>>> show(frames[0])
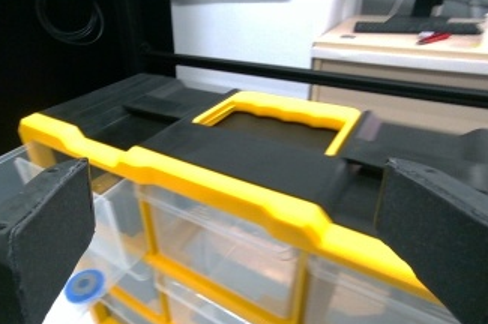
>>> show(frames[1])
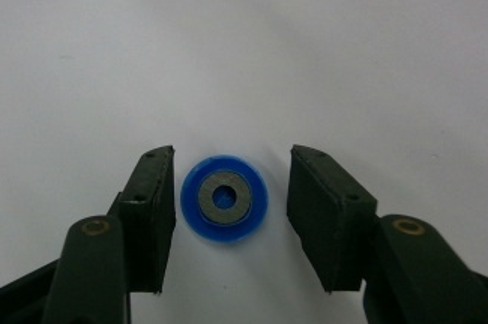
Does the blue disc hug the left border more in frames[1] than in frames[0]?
no
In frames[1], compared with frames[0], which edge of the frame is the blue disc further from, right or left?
left
